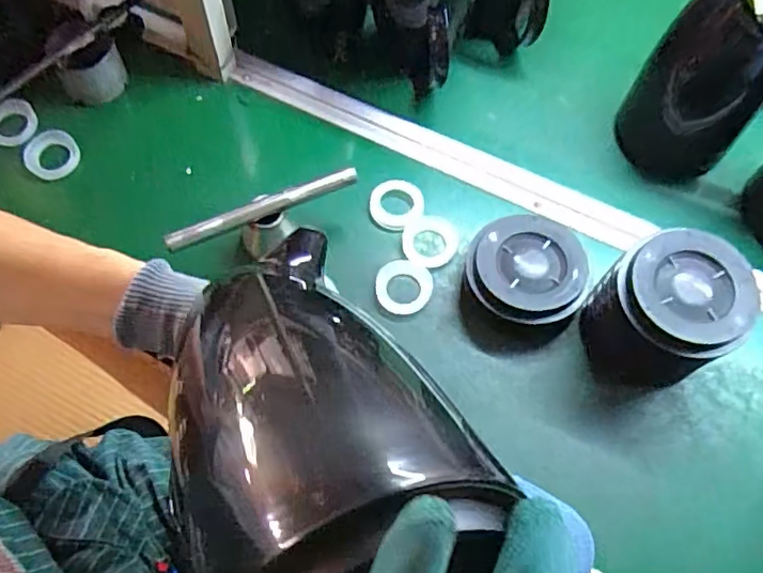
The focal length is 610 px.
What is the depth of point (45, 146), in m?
0.702
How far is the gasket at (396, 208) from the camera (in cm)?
67.8
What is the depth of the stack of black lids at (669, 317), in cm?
58.2
